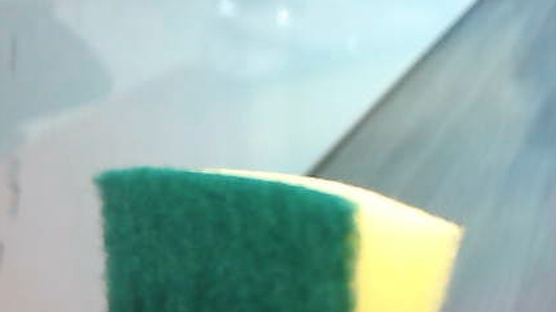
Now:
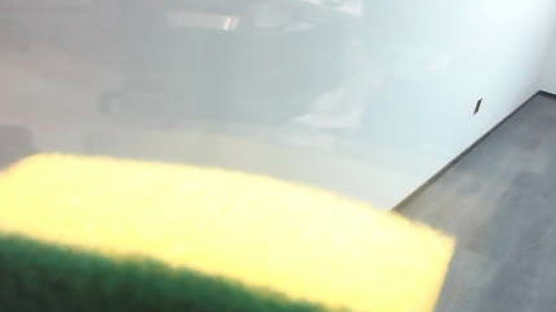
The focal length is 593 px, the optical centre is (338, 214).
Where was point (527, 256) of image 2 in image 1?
out of view
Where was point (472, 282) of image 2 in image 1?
[520, 111]
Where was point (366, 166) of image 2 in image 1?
out of view
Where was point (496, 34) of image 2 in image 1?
out of view
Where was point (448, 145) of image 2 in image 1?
out of view
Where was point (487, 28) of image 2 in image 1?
out of view
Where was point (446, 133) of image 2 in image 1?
out of view
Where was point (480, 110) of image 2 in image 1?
out of view
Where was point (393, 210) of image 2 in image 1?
[430, 48]
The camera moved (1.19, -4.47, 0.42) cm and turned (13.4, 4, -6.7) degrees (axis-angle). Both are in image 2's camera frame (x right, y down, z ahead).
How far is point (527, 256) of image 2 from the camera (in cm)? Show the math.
Match in image 1: out of view, so can't triangulate
Depth by eye ≈ 269.7 cm
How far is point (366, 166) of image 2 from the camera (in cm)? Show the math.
Match in image 1: out of view, so can't triangulate
Depth by eye ≈ 203.3 cm
